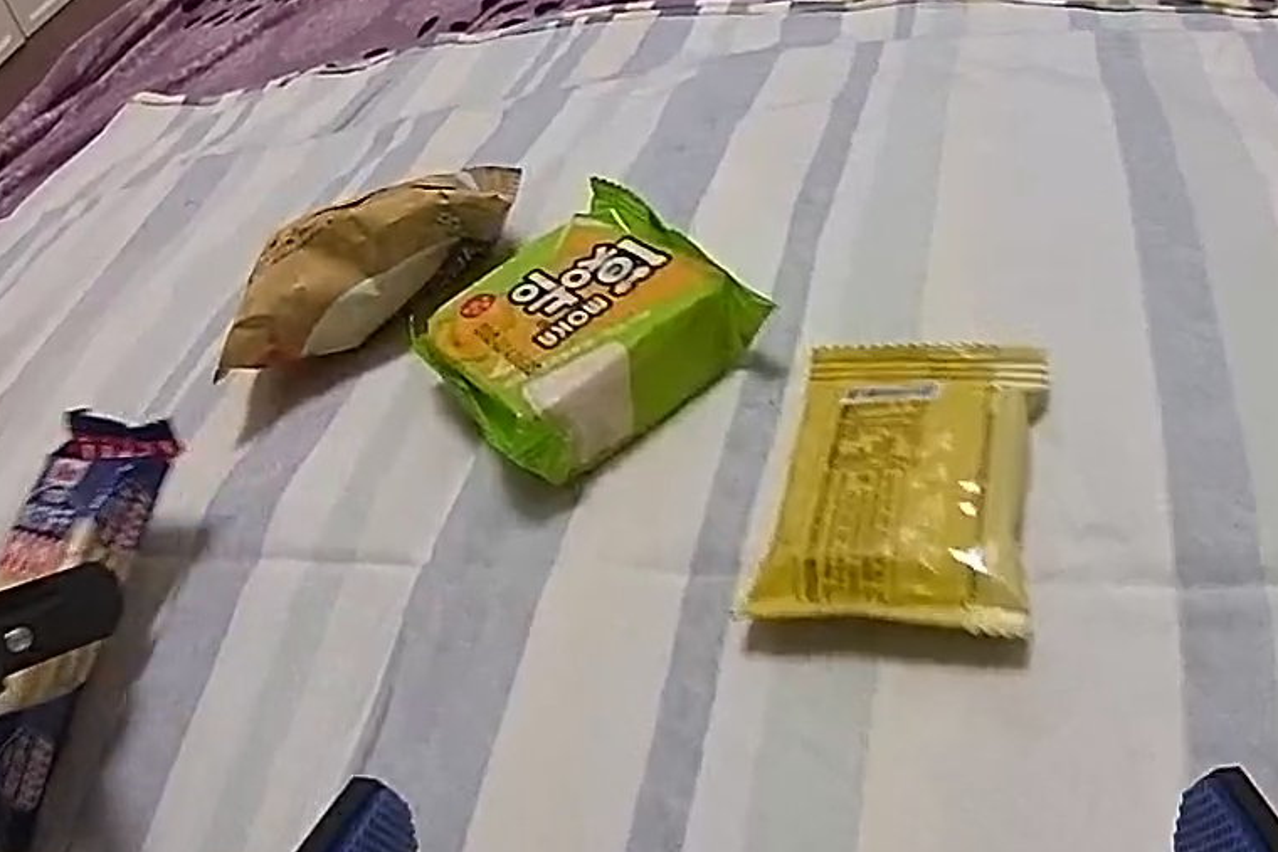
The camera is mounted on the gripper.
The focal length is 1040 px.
How wide must the gripper open to fit around the yellow packet seen at (915, 441)?
Maybe 4.7 cm.
Judging by the image, how wide do you think the green snack pack seen at (607, 318) is?
Close to 6.7 cm.
